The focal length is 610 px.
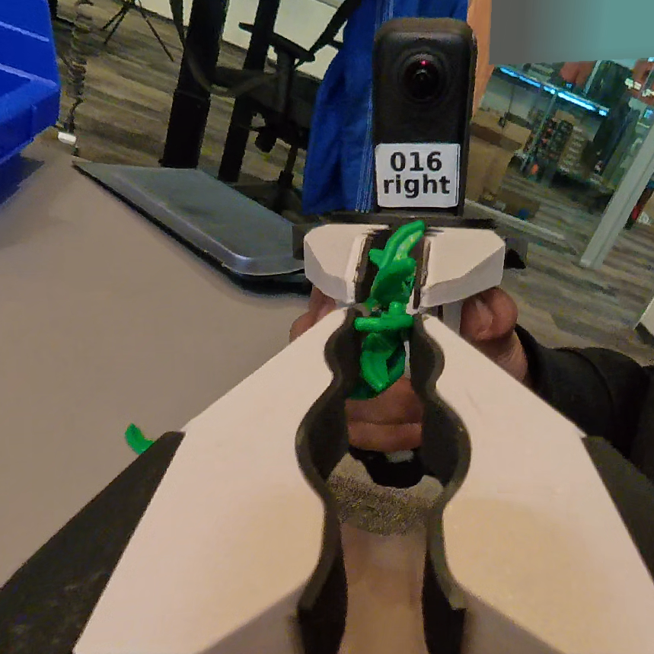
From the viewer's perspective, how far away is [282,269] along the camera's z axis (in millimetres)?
390

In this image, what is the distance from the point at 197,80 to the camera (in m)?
1.498

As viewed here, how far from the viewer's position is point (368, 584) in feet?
0.766

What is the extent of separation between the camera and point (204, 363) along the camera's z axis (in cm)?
30.8

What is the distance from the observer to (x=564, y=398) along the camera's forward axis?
29.2 centimetres

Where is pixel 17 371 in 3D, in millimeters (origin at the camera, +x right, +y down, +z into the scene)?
(-123, 20, 264)

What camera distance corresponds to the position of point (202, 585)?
0.233 feet

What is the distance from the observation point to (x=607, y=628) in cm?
6.1

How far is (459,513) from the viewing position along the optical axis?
7.7 centimetres

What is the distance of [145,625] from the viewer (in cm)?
6.7
